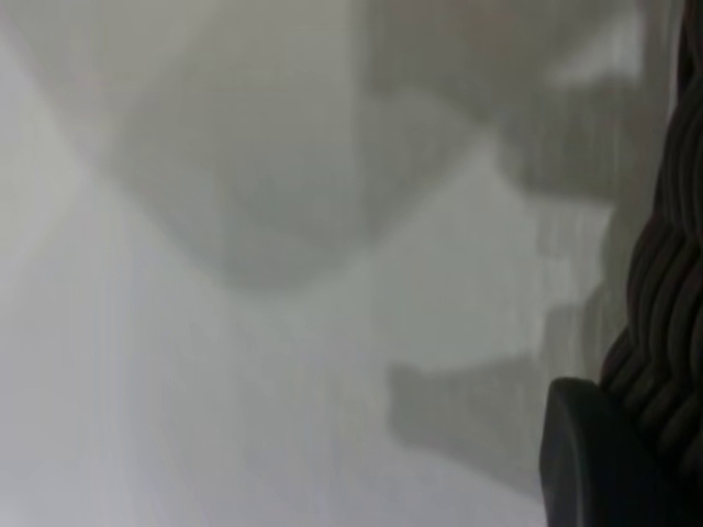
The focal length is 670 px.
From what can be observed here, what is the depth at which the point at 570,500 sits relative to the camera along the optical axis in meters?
0.108

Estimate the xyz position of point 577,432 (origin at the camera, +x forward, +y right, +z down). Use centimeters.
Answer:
(10.4, 3.4, 2.5)

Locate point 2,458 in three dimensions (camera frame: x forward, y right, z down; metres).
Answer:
(0.266, -0.139, 0.073)

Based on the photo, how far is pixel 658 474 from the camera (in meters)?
0.092

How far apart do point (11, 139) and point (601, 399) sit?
0.716ft

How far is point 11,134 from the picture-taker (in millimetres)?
240

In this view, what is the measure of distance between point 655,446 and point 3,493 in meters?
0.250

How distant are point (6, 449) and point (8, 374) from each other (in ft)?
0.102

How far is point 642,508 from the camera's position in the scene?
0.273 ft

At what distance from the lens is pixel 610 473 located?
0.300 feet

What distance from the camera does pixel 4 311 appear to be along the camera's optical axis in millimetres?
254

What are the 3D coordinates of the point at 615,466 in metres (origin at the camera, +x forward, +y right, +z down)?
(0.093, 0.035, 0.027)

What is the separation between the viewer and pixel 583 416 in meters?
0.107

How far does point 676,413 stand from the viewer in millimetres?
115

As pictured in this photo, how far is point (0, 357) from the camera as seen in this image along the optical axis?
10.16 inches
